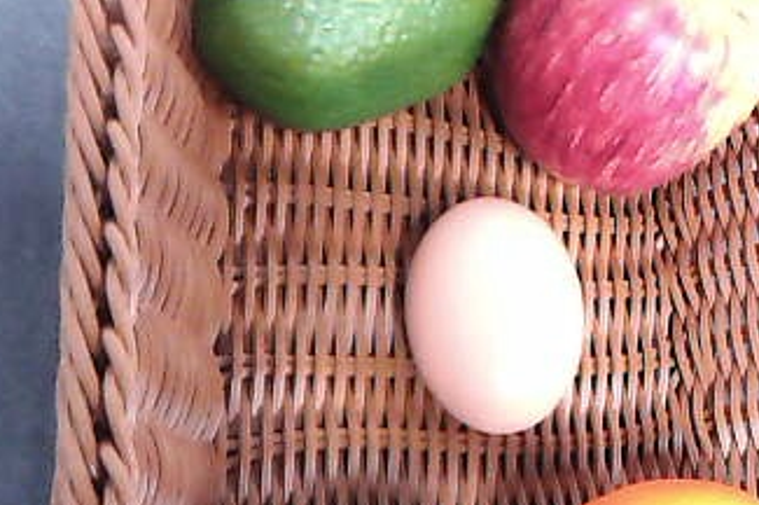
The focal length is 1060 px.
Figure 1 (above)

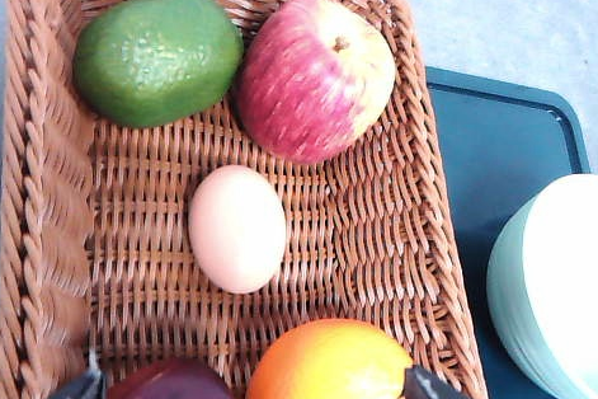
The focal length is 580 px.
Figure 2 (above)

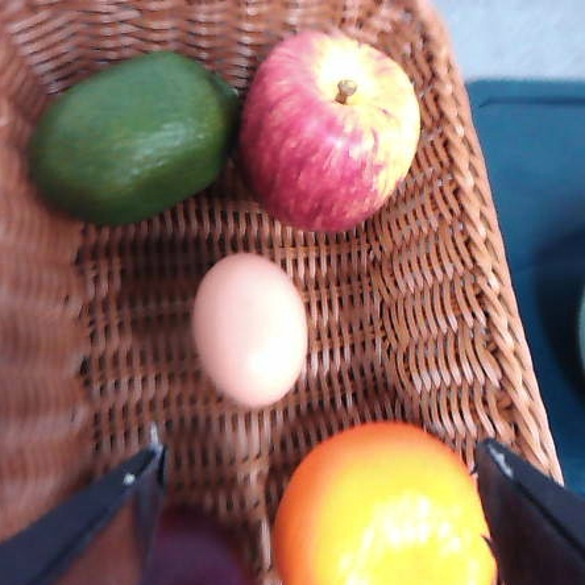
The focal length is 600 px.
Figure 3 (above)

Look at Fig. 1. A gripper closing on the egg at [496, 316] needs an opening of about 4.3 cm.
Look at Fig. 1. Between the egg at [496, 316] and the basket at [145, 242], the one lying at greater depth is the egg.
